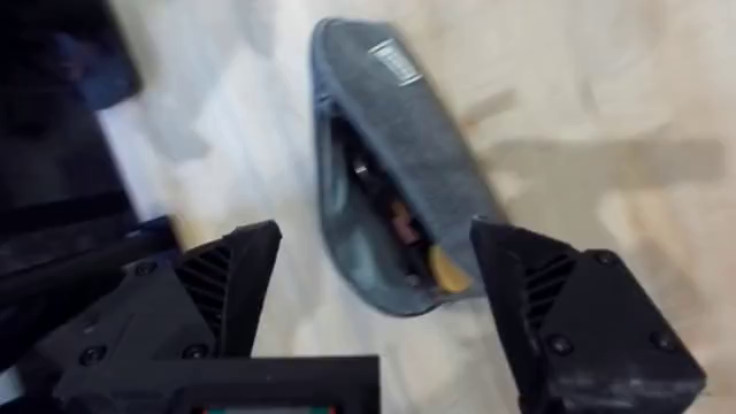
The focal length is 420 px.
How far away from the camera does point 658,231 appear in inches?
12.02

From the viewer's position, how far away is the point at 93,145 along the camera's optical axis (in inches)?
63.00

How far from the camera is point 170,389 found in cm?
9.7

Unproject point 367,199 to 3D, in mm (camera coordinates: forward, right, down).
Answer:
(329, -4, -1)

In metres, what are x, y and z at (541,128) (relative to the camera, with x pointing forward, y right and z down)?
(0.318, 0.127, -0.055)

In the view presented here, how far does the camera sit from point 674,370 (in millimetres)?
101

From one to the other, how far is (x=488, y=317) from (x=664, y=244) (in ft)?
0.466

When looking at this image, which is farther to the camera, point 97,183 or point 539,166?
point 97,183

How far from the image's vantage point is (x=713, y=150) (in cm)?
28.7

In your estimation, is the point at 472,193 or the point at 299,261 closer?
the point at 472,193

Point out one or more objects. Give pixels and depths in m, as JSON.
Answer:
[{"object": "bag", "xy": [403, 127], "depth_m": 0.273}]

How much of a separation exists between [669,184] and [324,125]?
0.246m

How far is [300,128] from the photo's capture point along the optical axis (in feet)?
1.249

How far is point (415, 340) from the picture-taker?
381 mm

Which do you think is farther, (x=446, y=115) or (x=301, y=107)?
(x=301, y=107)

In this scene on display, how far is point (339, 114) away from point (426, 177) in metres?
0.068

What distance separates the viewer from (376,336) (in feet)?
1.290

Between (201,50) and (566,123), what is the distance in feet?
1.079
